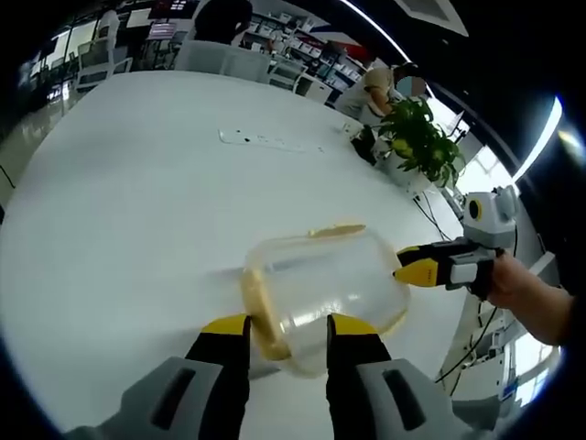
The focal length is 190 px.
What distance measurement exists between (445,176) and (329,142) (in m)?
0.446

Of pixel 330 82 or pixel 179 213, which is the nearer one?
pixel 179 213

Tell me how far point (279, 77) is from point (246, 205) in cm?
306.9

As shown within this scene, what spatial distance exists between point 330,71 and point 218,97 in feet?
13.660

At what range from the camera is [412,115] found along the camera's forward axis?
1.567 feet

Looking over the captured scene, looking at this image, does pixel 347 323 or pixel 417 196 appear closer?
pixel 347 323

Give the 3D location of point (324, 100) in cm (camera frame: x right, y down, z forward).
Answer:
(59.8, -216.5, 275.8)

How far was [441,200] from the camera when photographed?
1.121 m

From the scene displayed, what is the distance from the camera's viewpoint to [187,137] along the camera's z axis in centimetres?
28.0

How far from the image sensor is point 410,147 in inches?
19.68

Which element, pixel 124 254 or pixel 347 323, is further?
pixel 124 254

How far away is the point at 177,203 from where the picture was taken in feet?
0.671

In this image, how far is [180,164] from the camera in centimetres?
24.1

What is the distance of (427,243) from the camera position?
0.481 meters

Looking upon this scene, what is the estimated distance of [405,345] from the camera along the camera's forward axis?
0.751ft

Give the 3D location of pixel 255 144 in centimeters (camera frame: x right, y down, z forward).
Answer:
(-6.6, -16.2, 35.2)

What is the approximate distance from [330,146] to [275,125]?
0.587ft
